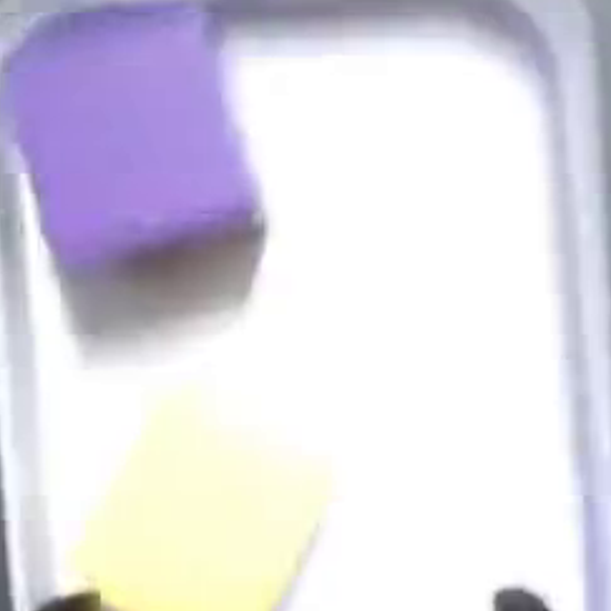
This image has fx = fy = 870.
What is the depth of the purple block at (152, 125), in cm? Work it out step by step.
Physical span ≈ 2.2 cm
Endpoints: (24, 161), (225, 105)
Span in pixels = sqrt((225 - 24)^2 + (161 - 105)^2) = 209 px
Distance from the camera = focal length * physical span / span in pixels = 870 * 2.2 / 209 = 9.2 cm
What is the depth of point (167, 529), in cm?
10.8
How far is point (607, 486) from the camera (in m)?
0.113
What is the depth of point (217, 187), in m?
0.097
